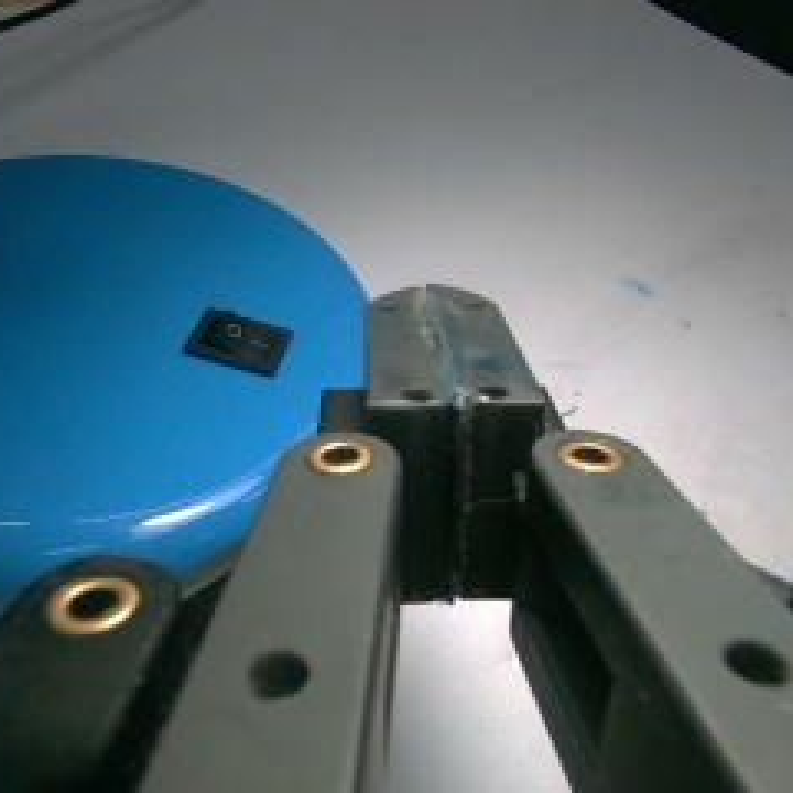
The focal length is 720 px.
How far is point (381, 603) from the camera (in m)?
0.06
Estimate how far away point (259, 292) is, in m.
0.18
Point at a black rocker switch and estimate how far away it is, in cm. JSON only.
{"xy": [239, 341], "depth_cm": 16.2}
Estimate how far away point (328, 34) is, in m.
0.36
